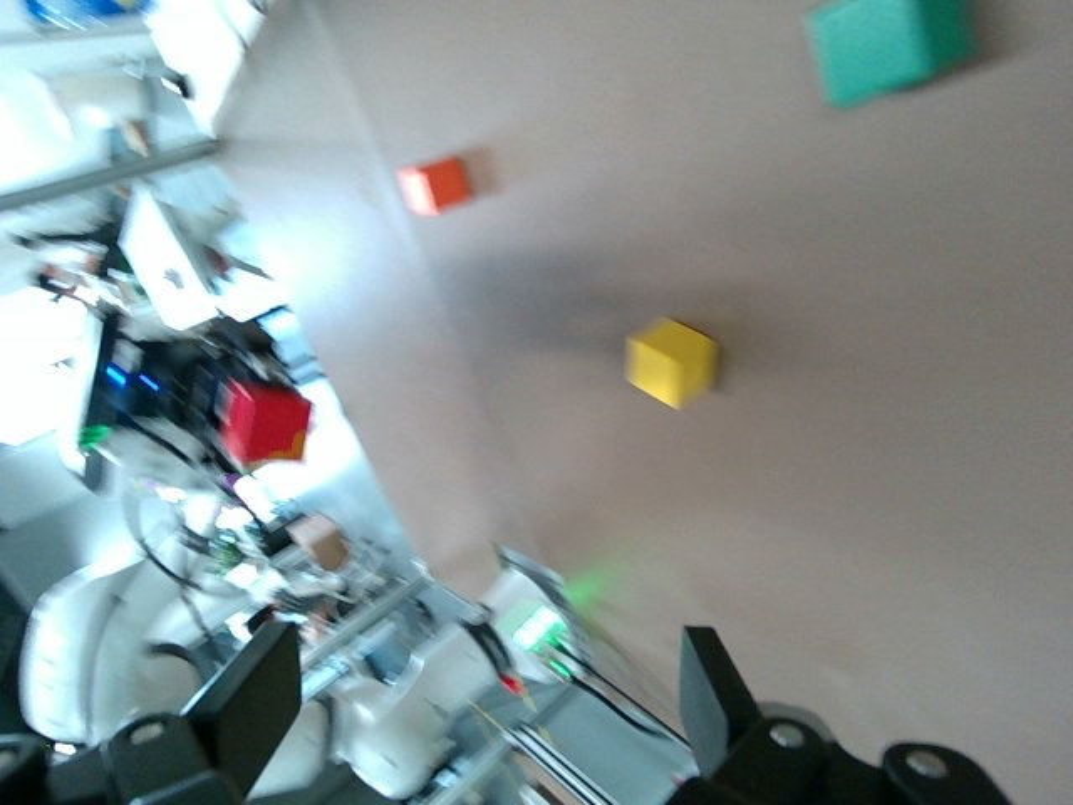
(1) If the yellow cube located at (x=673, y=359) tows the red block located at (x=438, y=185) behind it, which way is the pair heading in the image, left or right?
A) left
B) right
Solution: B
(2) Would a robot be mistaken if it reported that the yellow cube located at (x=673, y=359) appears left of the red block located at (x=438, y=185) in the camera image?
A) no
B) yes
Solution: B
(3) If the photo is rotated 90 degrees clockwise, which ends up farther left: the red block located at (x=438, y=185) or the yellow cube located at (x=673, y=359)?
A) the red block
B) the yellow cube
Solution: B
